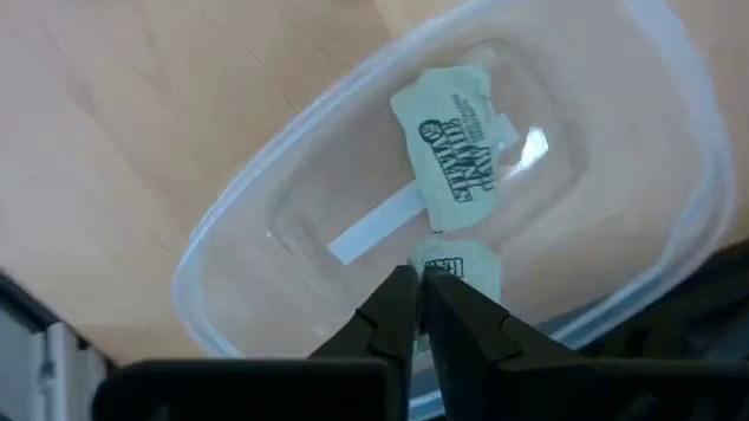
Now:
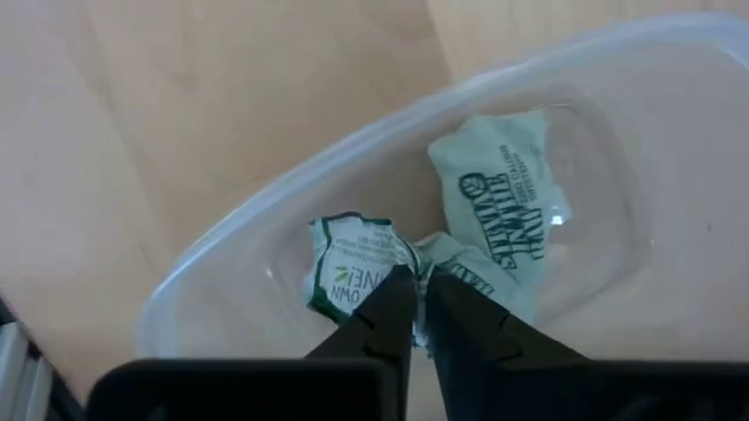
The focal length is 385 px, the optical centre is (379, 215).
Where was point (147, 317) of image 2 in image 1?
[172, 294]
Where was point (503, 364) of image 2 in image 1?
on the gripper
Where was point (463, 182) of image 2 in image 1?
[423, 129]
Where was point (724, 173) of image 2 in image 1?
[640, 76]
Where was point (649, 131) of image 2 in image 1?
[571, 51]
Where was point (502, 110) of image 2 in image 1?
[443, 55]
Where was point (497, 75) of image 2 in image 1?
[433, 24]
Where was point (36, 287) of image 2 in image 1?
[69, 287]
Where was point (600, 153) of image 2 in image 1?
[533, 77]
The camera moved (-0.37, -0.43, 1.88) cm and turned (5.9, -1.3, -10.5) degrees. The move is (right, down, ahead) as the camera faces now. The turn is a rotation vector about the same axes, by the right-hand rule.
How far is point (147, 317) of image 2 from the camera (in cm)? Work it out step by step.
In image 1: (172, 294)
Lens distortion: small
With the camera's turn undone = (172, 294) rotated by (-5.9, 1.3, 10.5) degrees = (164, 296)
Parallax in y = 296 - 317 = -21 px
Pixels from centre = 296 - 215 = 81 px
Depth = (focal length · move down - pixels from centre · move ahead) / parallax = (385 · (-0.43) - 81 · 1.88) / (-21) = (-165.55 - 152.28) / (-21) = -317.83 / (-21) = 15.1 cm
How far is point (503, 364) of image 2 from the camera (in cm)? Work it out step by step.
In image 1: it moves with the camera, so can't triangulate
Estimated depth ≈ 5.7 cm
